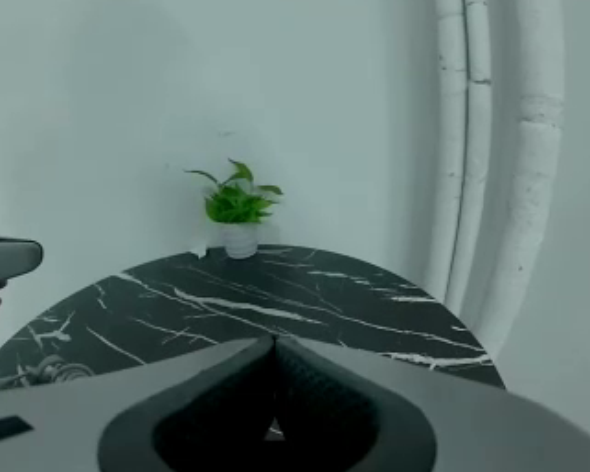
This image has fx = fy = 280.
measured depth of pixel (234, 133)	25 in.
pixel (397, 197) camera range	37 in.
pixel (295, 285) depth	21 in.
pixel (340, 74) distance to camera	27 in.
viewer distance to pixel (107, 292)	21 in.
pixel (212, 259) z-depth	26 in.
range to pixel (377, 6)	26 in.
